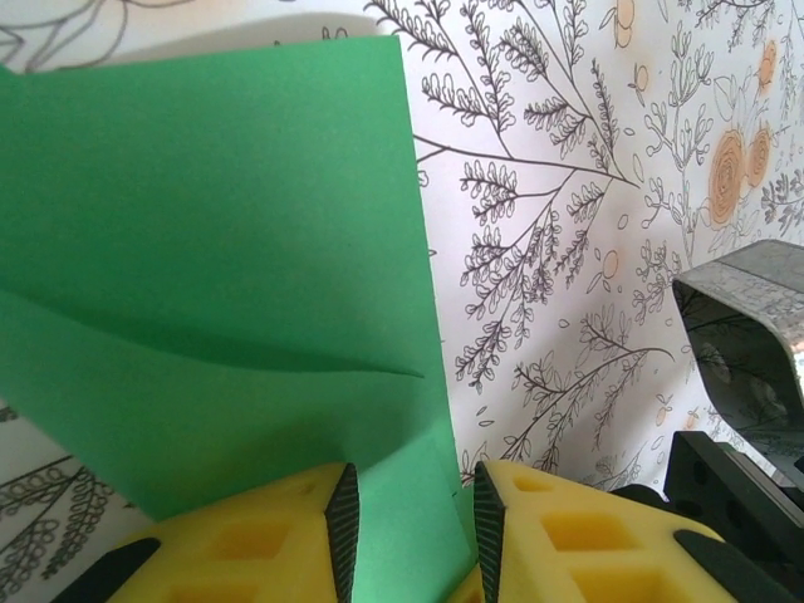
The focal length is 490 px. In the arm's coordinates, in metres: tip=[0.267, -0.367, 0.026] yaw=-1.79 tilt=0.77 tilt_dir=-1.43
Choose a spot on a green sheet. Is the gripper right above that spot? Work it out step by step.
Green sheet: at (219, 329)
Where the gripper would land: (385, 463)
Offset right in the image ≈ -0.031 m
Offset up in the image ≈ 0.034 m
Image right, in the arm's axes = (cos(yaw), sin(yaw)) = (cos(-1.79), sin(-1.79)) = (-0.217, -0.976)
Image up, in the arm's axes = (-sin(yaw), cos(yaw)) = (0.976, -0.217)
Move = offset right × image right + offset up × image up = -0.031 × (-0.217, -0.976) + 0.034 × (0.976, -0.217) = (0.040, 0.023) m
New position = tip + move = (0.267, -0.367) + (0.040, 0.023) = (0.307, -0.344) m
Length of the move = √(0.040² + 0.023²) = 0.046 m
Lined up (within 0.02 m)? 0.046 ≥ 0.02, so no
